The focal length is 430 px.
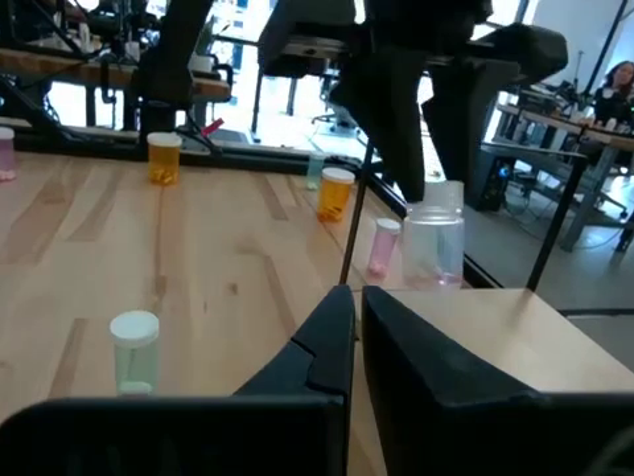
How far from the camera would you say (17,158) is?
0.613 meters

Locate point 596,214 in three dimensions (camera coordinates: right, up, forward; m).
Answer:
(2.241, 0.185, 3.384)

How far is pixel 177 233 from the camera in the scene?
1.627 feet

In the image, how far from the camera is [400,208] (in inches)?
26.71

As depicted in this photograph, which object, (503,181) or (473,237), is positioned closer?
(473,237)

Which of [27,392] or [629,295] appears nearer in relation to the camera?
[27,392]

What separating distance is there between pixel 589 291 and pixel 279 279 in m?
2.734

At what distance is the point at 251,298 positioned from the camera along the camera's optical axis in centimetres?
40.3

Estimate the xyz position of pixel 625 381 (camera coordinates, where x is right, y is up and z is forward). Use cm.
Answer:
(22.6, -10.5, 30.7)

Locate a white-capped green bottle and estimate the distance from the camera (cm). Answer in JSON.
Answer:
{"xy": [135, 349], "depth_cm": 24.8}

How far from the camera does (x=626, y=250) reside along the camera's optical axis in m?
3.325

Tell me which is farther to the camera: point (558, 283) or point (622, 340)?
point (558, 283)

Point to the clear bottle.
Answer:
(433, 238)

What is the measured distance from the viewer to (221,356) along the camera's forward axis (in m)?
0.327

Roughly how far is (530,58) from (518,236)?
3.285 m

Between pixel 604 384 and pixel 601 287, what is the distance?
2.849 m

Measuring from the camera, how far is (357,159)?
850 millimetres

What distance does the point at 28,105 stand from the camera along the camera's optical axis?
632mm

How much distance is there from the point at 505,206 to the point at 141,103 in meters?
3.499

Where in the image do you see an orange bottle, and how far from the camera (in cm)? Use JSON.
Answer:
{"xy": [336, 193], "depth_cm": 59.5}
